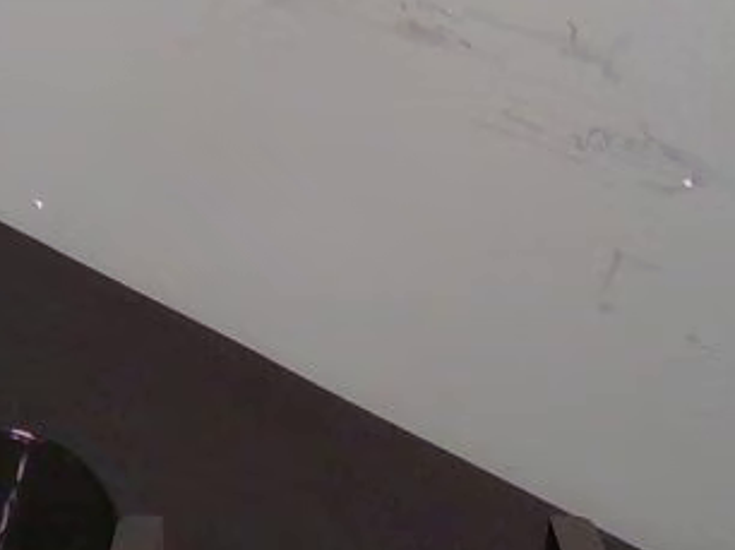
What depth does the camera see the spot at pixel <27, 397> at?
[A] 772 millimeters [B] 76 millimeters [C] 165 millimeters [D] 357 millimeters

[D]

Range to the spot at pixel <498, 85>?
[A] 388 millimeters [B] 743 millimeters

[A]

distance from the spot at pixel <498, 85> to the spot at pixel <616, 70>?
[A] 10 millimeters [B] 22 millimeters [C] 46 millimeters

[C]

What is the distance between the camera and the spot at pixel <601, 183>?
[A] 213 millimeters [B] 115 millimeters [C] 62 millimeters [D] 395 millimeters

[D]

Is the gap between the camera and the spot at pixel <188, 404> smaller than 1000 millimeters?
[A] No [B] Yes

[B]

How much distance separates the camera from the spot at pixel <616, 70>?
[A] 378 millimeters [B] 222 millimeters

[A]

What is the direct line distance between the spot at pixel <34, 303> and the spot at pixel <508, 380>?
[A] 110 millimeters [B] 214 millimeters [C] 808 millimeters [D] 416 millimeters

[B]

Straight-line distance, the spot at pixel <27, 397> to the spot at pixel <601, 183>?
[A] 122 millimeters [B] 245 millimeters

[B]

